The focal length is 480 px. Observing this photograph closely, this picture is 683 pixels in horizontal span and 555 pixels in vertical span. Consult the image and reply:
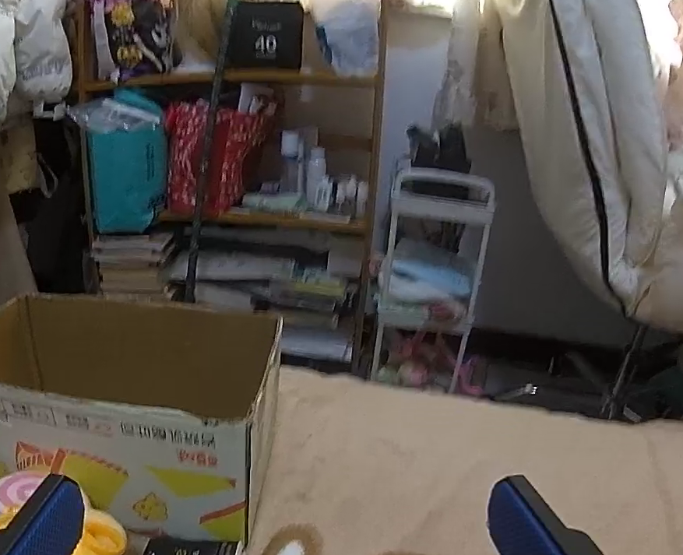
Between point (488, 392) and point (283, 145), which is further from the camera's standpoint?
point (488, 392)

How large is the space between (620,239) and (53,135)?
4.270 feet

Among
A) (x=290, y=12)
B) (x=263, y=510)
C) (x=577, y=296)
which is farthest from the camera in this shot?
(x=577, y=296)

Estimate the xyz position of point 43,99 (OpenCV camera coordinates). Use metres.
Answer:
(-0.636, -0.420, 0.863)

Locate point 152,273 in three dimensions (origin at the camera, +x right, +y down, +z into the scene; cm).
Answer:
(-45.2, -1.7, 109.4)

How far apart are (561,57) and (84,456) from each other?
0.754 meters

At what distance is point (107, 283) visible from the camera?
1101 millimetres

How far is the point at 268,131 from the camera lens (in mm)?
1105

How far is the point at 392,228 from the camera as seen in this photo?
90.3 cm

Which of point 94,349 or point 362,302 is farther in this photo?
point 362,302

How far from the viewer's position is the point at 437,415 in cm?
46.1

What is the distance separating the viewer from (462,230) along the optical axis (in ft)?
3.755

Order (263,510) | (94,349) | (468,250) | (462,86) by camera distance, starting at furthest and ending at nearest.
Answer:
(468,250)
(462,86)
(94,349)
(263,510)

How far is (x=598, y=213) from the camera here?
0.668 meters

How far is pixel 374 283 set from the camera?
1.050 meters

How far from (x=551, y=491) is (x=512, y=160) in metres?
1.025

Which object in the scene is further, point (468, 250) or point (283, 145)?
point (468, 250)

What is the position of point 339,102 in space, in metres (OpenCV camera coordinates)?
(0.004, -0.465, 1.217)

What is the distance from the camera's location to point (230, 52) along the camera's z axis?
3.087 feet

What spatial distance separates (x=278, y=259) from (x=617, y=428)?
0.868 metres

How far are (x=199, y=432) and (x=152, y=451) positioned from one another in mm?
36

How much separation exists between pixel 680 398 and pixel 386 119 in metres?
1.117

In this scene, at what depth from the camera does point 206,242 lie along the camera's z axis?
1.147 meters
